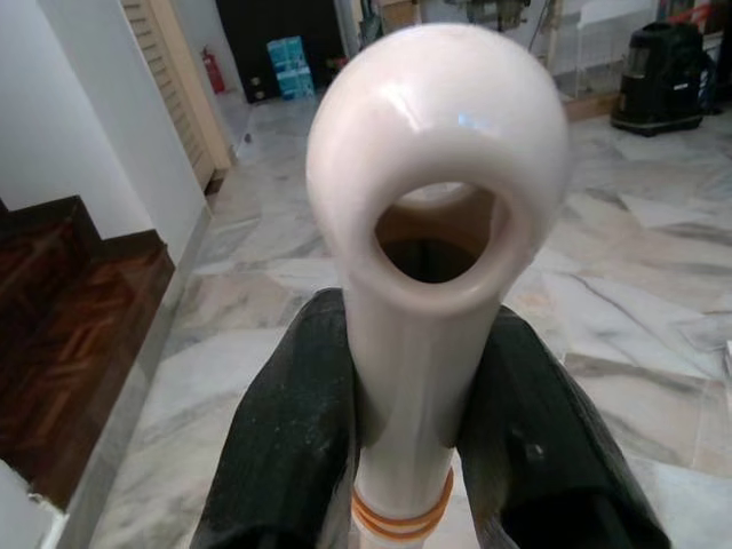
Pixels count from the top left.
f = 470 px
> How far away does the point at <421, 418> sit from the point where this was shot? No need to be exact.
7 cm
> Say the depth of the point at <103, 470>. No need to be exact.
99 cm
> What's the camera depth reading for the point at <160, 432>? No need to be exact.
111 cm
